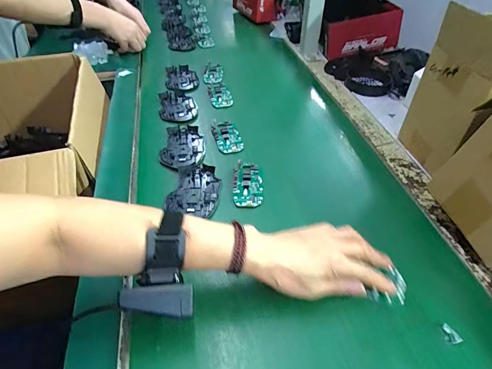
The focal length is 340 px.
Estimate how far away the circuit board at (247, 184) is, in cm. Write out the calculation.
Opposite edges: (247, 162), (247, 208)
Real size: about 6.9 cm
Apparent size = 208 - 162 = 46 px
Depth = focal length * real size / apparent size = 340 * 6.9 / 46 = 51.0 cm
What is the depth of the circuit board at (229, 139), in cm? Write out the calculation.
Opposite edges: (215, 120), (228, 154)
Real size: about 6.5 cm
Apparent size = sqrt((228 - 215)^2 + (154 - 120)^2) = 36 px
Depth = focal length * real size / apparent size = 340 * 6.5 / 36 = 61.4 cm
